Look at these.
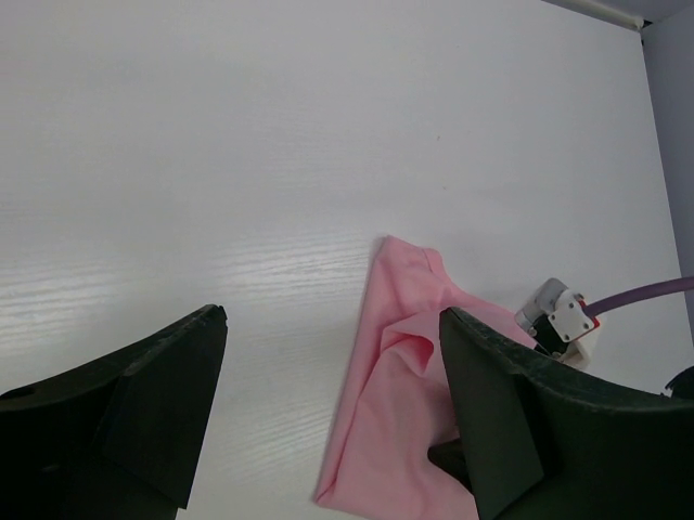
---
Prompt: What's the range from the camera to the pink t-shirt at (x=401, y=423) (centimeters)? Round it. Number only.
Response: 36

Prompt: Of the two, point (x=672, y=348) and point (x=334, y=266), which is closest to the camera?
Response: point (x=334, y=266)

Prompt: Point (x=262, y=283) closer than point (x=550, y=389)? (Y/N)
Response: N

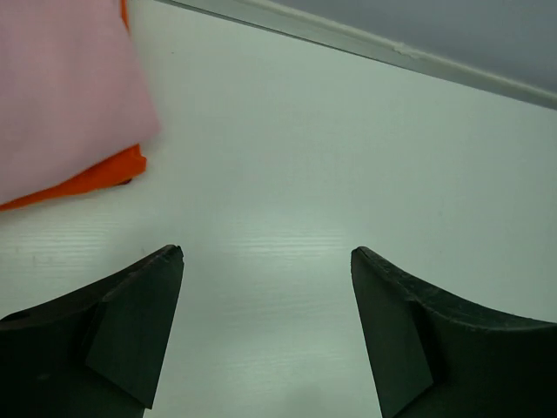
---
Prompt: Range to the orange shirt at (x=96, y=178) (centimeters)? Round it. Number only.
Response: 26

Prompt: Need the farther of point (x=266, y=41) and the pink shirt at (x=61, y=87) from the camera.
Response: point (x=266, y=41)

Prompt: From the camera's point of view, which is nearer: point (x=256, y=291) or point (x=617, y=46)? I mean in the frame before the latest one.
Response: point (x=256, y=291)

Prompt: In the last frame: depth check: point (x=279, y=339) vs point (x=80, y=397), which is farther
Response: point (x=279, y=339)

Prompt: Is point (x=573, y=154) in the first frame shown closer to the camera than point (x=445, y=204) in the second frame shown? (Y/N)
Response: N

